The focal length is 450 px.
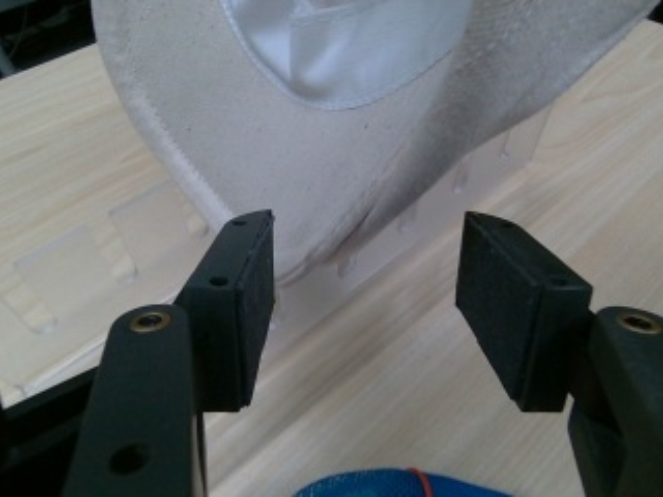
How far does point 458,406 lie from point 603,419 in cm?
13.3

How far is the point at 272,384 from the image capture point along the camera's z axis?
7.97 inches

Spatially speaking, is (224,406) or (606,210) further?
(606,210)

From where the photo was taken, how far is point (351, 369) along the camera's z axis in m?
0.205

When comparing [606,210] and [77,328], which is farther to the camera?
[606,210]

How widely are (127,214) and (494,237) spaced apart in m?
0.153

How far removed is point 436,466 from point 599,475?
5.07 inches

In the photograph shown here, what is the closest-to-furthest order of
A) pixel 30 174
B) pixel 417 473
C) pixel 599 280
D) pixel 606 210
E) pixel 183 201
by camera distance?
pixel 417 473 → pixel 183 201 → pixel 599 280 → pixel 606 210 → pixel 30 174

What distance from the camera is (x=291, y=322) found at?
20.0 cm

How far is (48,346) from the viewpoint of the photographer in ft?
0.670

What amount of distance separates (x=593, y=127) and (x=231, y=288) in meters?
0.310

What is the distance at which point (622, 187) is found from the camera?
0.266m

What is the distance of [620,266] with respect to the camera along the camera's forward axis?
23.3 centimetres

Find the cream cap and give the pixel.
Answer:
(241,114)

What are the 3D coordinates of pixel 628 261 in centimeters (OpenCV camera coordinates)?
(15.7, 0.7, 23.4)

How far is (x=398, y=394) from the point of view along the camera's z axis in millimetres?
198

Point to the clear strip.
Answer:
[54,272]

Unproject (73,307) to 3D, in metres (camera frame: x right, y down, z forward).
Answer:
(-0.115, 0.026, 0.200)

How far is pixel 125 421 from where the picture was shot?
5.3cm
